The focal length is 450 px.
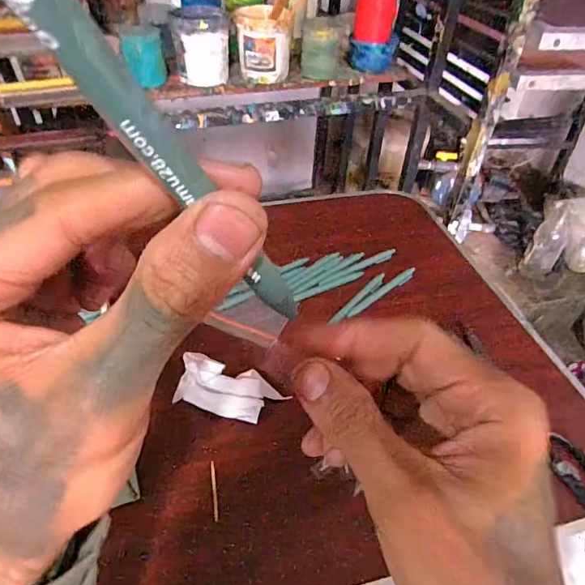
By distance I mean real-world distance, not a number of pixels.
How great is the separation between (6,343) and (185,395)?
1.319ft

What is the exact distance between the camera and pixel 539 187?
158.9 centimetres

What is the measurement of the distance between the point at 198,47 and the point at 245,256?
0.913 metres

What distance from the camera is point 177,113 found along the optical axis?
0.894 metres

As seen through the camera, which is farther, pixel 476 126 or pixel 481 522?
pixel 476 126

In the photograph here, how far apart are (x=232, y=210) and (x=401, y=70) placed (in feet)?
3.477

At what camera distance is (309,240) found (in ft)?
2.283

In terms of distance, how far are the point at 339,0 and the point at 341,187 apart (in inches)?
21.90

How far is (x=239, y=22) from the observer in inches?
35.56

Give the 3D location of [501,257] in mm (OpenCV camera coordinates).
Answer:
(685, -116, 1499)

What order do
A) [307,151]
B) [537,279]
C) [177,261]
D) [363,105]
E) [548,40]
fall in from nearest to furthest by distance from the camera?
1. [177,261]
2. [548,40]
3. [363,105]
4. [537,279]
5. [307,151]

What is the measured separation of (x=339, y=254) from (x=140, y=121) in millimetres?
506

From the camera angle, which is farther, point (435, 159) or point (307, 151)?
point (307, 151)

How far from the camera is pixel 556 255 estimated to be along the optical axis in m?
1.353

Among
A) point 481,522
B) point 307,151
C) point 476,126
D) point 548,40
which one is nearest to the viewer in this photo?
point 481,522

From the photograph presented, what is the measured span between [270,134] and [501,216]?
0.918 meters

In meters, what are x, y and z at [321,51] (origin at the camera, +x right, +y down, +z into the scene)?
(0.058, -0.492, 0.925)

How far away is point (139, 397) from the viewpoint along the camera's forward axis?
0.115m

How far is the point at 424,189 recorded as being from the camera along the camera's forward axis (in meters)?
1.572

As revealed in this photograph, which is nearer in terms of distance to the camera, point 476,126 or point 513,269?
point 476,126

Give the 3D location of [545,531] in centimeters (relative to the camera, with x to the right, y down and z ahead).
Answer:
(8.3, 7.8, 15.0)

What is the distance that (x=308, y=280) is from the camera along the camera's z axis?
0.650 m

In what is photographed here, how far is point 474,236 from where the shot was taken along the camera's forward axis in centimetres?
158.6
